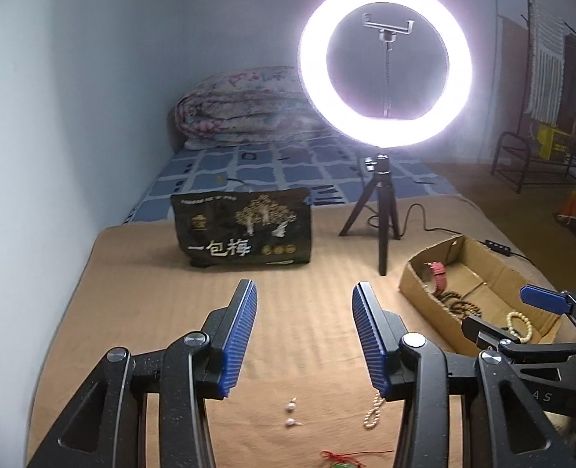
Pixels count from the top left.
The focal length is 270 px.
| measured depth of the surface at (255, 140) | 111.7 cm |
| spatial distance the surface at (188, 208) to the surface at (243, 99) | 77.4 cm |
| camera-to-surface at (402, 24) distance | 26.8 cm |
